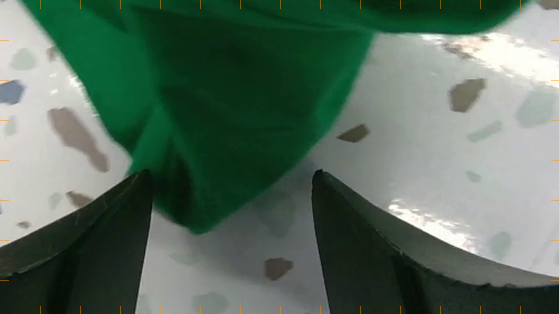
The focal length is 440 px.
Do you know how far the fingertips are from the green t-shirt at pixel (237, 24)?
5.3 centimeters

